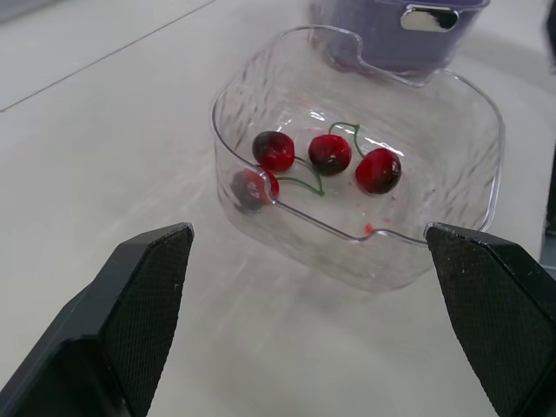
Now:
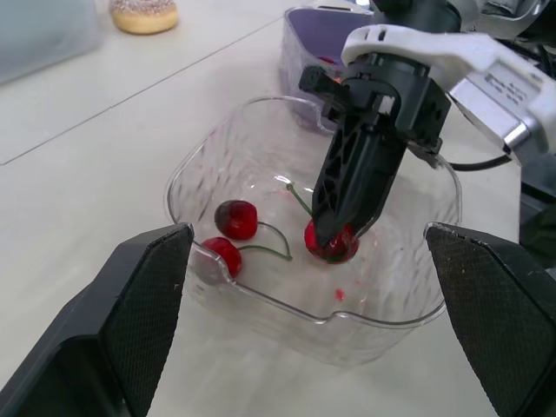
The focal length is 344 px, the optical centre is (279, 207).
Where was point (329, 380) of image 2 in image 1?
[358, 304]
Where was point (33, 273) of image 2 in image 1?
[79, 191]
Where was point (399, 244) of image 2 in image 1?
[431, 186]
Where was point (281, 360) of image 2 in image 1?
[313, 284]
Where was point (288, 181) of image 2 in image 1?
[323, 119]
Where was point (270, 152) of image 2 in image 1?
[305, 89]
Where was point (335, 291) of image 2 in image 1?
[367, 225]
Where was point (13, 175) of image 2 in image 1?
[53, 100]
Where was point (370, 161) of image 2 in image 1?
moved
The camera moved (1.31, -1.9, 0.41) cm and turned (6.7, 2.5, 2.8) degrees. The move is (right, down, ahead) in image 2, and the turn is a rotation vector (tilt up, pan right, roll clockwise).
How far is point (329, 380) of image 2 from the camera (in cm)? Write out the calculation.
Match in image 1: (358, 304)
Lens distortion: small
Without the rotation = (358, 304) rotated by (-6.7, -2.5, -2.8) degrees = (351, 344)
Shift in y = 344 - 380 = -36 px
Pixels from centre = 344 - 207 = 137 px
Depth = (focal length * move down - pixels from centre * move ahead) / shift = (344 * (-1.9) - 137 * 0.41) / (-36) = (-653.6 - 56.17) / (-36) = -709.77 / (-36) = 19.7 cm
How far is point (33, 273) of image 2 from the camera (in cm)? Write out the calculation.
Match in image 1: (79, 191)
Lens distortion: small
Without the rotation = (79, 191) rotated by (-6.7, -2.5, -2.8) degrees = (58, 242)
Shift in y = 242 - 273 = -31 px
Pixels from centre = 242 - 207 = 35 px
Depth = (focal length * move down - pixels from centre * move ahead) / shift = (344 * (-1.9) - 35 * 0.41) / (-31) = (-653.6 - 14.35) / (-31) = -667.95 / (-31) = 21.5 cm
